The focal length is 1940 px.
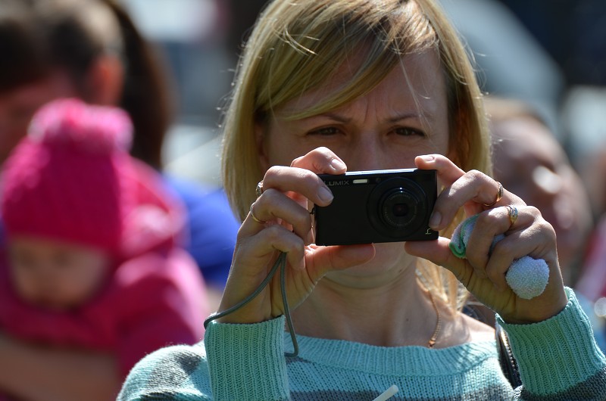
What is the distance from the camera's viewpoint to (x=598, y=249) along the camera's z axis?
1025cm

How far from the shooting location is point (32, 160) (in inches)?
250

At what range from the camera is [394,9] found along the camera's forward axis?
4.34 meters

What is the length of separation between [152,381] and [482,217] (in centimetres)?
78

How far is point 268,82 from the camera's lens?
4.34 m

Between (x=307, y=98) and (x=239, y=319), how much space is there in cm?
72

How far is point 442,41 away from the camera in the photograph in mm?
4457

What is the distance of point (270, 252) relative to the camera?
3641 millimetres

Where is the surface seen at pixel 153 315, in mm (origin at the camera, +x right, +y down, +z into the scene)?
(-481, 369, 6238)

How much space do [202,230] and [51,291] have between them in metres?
1.05

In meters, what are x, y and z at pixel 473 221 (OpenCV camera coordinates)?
(0.32, 0.04, 3.68)

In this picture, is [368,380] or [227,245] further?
[227,245]

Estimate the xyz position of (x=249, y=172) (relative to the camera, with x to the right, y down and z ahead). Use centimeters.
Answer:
(-13, -6, 455)

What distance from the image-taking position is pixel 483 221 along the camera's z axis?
3.64m

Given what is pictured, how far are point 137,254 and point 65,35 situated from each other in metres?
1.65

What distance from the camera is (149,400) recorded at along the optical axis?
3.88 metres

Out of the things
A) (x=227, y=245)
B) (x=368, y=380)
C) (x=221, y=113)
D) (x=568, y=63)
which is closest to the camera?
(x=368, y=380)

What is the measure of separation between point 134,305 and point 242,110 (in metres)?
1.85

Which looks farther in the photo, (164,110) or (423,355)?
(164,110)

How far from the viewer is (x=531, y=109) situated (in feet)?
28.0

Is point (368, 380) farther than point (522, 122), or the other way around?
point (522, 122)

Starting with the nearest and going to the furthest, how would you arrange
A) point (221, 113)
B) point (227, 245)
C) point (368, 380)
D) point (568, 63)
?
1. point (368, 380)
2. point (221, 113)
3. point (227, 245)
4. point (568, 63)

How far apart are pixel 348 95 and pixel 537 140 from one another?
3857mm
